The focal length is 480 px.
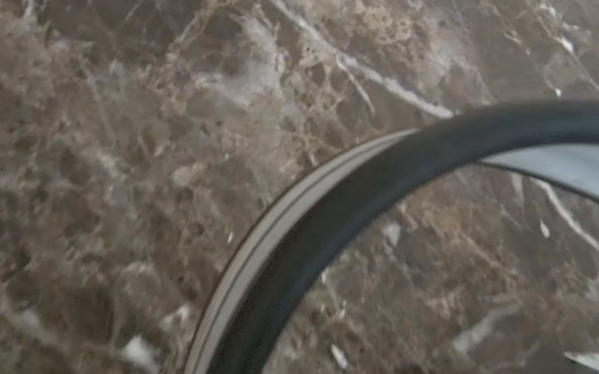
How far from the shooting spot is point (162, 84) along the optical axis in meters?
0.161

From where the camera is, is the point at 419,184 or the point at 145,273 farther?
the point at 145,273

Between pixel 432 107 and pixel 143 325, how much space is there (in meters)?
0.151

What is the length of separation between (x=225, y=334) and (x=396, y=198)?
0.032 m

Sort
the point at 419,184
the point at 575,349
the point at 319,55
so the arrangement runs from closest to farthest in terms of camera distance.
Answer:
the point at 419,184, the point at 319,55, the point at 575,349

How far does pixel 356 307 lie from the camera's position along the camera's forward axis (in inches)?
7.13

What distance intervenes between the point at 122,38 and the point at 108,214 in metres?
0.059

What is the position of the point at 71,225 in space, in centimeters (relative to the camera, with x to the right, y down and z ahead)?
(-6.8, 1.1, 13.4)

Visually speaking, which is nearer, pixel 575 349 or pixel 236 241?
pixel 236 241

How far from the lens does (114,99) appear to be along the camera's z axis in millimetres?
150

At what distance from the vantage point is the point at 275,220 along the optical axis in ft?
0.276

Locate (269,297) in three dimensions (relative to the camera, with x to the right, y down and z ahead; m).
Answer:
(-0.005, 0.015, 0.071)

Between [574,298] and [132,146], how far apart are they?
19.8 cm

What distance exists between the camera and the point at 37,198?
0.426 ft

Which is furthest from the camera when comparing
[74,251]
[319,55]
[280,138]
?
[319,55]

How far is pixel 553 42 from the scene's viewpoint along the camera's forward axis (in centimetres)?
28.7

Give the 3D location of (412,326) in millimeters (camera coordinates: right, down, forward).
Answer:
(38, 47, 192)

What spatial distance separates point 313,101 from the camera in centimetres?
19.4

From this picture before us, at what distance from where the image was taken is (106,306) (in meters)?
0.134

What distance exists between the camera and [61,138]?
138mm

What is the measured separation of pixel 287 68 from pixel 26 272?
118 mm

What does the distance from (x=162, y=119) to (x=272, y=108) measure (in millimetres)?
44

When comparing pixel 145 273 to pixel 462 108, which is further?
pixel 462 108
